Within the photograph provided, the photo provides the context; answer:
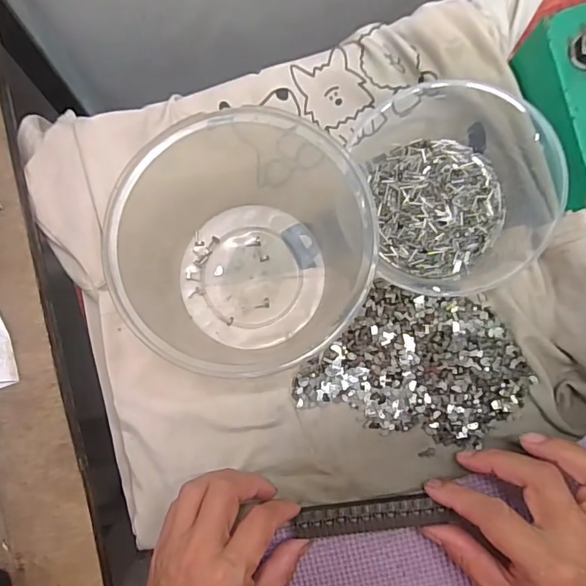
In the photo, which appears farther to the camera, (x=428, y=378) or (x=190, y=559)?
(x=428, y=378)

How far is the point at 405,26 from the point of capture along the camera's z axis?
14.33 inches

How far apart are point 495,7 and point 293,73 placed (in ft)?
0.44

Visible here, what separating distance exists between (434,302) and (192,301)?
0.16 m

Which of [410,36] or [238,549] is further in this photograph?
[410,36]

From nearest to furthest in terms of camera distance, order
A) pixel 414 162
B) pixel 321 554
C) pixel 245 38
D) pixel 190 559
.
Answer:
pixel 190 559, pixel 321 554, pixel 414 162, pixel 245 38

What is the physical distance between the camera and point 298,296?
0.34 meters

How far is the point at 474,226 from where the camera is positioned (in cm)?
33.2

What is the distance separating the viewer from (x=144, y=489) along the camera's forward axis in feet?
1.00

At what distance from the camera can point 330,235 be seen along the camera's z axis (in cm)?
34.4

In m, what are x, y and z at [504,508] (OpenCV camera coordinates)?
(0.119, 0.124, 0.275)

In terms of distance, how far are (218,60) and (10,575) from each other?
534 mm

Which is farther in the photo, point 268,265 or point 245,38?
point 245,38

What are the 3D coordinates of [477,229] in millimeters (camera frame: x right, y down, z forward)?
(114, -36, 332)

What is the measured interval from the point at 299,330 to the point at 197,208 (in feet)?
0.36

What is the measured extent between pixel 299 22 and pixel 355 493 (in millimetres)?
482

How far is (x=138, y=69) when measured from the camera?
1.784 ft

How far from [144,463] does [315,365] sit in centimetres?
13.2

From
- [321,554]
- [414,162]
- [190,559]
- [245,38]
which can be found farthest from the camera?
[245,38]

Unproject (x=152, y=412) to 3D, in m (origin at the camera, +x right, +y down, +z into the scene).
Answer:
(-0.093, 0.080, 0.309)

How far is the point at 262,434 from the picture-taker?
31.4 cm

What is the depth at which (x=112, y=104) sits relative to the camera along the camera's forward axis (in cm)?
55.2

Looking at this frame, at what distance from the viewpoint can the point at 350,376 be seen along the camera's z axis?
1.053ft
